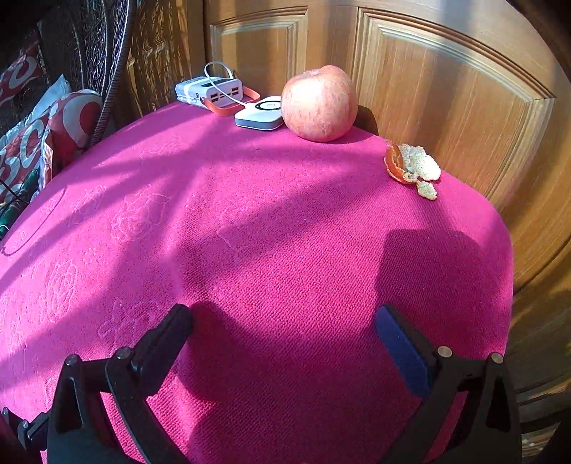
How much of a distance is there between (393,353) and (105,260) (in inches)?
7.66

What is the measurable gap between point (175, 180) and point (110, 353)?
0.15m

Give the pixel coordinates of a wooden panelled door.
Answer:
(446,89)

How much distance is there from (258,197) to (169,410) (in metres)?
0.15

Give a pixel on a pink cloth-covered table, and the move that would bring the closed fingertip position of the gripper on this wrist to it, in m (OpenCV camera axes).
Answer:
(250,232), offset (-0.023, -0.042, 0.013)

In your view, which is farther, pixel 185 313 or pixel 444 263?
pixel 444 263

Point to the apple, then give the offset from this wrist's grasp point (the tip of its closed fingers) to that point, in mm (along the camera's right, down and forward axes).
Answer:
(319, 104), offset (31, -159, 37)

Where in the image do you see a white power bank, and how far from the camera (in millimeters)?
(211, 91), 257 millimeters

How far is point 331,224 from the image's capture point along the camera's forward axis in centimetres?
14.5

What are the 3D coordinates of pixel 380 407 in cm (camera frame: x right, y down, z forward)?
(4.8, 8.2, 7.7)

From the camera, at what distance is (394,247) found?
0.13m

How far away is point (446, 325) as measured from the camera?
9.9 centimetres

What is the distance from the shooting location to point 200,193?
16.5cm

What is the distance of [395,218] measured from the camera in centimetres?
14.8

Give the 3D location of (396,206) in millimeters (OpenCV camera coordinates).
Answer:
(89, -27, 155)

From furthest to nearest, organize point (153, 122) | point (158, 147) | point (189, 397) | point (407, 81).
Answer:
point (153, 122), point (158, 147), point (407, 81), point (189, 397)

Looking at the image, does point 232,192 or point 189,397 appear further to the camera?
point 232,192

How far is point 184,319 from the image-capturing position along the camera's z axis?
0.316 feet

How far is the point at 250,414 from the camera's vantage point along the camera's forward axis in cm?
7.8

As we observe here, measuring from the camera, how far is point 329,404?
81 mm

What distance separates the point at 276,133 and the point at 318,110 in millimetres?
64
